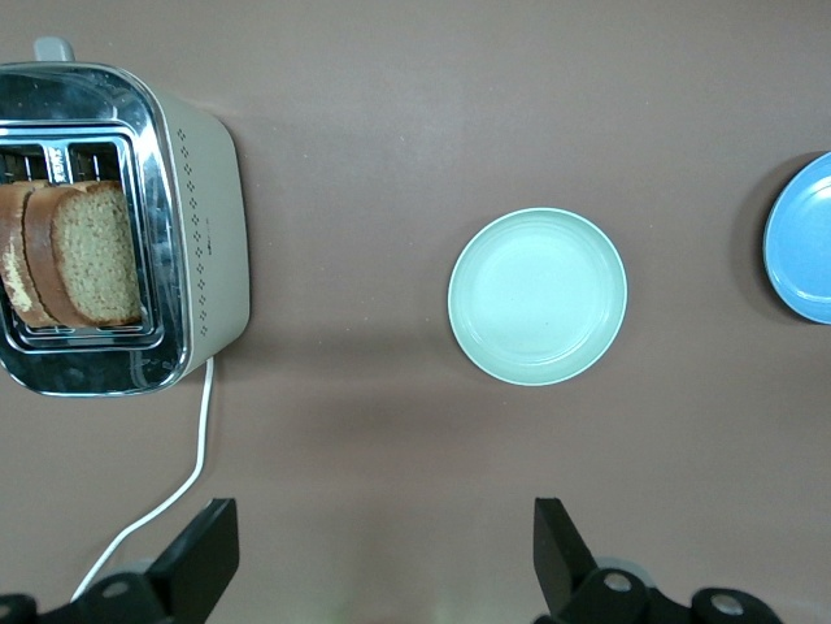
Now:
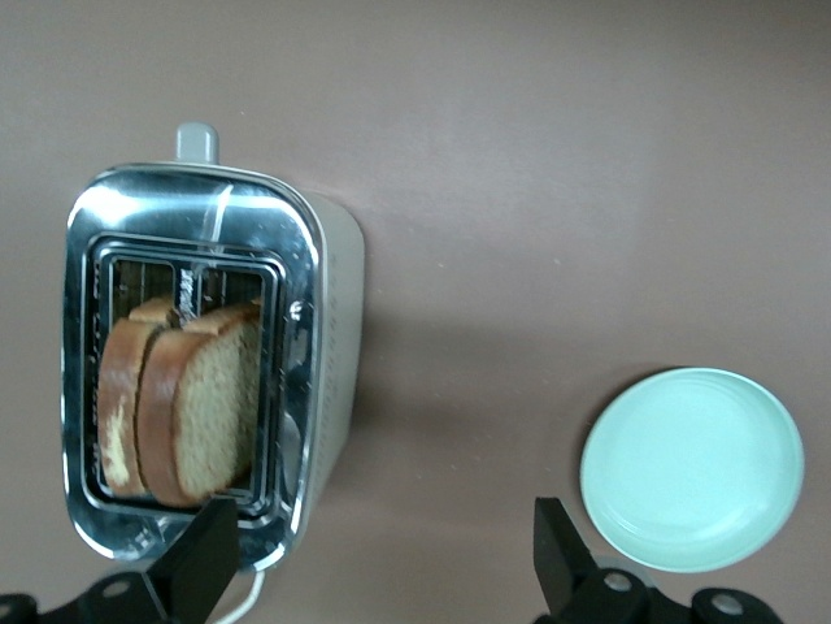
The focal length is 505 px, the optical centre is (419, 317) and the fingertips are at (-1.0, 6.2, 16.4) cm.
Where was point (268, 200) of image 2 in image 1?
[107, 81]
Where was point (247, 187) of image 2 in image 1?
[89, 73]
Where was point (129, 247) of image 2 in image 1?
[3, 134]
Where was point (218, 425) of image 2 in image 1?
[103, 267]
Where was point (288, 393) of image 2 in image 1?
[156, 236]
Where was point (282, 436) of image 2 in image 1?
[158, 272]
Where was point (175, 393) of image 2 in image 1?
[52, 229]
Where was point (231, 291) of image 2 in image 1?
[104, 173]
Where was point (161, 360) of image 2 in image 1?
[36, 206]
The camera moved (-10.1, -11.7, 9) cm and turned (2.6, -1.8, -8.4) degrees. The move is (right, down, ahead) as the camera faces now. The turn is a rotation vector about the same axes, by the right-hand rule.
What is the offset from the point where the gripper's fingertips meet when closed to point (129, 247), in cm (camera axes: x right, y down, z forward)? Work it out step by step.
Same point in image 1: (3, 134)
Lens distortion: small
With the camera's turn undone = (3, 134) rotated by (-2.6, 1.8, 8.4) degrees = (64, 109)
Disparity in y = 109 − 247 = -138 px
Pixels from centre = 109 − 317 = -208 px
Depth = (focal length × move down − pixels from centre × move ahead) ÷ disparity = (505 × (-11.7) − (-208) × 9) ÷ (-138) = (-5908.5 − (-1872)) ÷ (-138) = -4036.5 ÷ (-138) = 29.2 cm
Right of the camera ≈ -17.0 cm
Down from the camera ≈ -4.1 cm
Offset = (right, down, depth) − fingertips = (-17.0, -4.1, 29.2) − (-1.0, 6.2, 16.4) = (-16.0, -10.3, 12.8) cm
Between the fingers? no
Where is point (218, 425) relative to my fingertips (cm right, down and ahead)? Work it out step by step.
Same point in image 1: (103, 267)
Lens distortion: small
With the camera's turn undone = (103, 267) rotated by (-2.6, 1.8, 8.4) degrees = (135, 247)
Disparity in y = 247 − 425 = -178 px
Pixels from centre = 247 − 317 = -70 px
Depth = (focal length × move down − pixels from centre × move ahead) ÷ disparity = (505 × (-11.7) − (-70) × 9) ÷ (-178) = (-5908.5 − (-630)) ÷ (-178) = -5278.5 ÷ (-178) = 29.7 cm
Right of the camera = (x − centre x) × depth ÷ focal length = (218 − 419) × 29.7 ÷ 505 = -11.8 cm
Down from the camera = (y − centre y) × depth ÷ focal length = (425 − 317) × 29.7 ÷ 505 = 6.4 cm
Offset = (right, down, depth) − fingertips = (-11.8, 6.4, 29.7) − (-1.0, 6.2, 16.4) = (-10.8, 0.2, 13.3) cm
Between the fingers? no
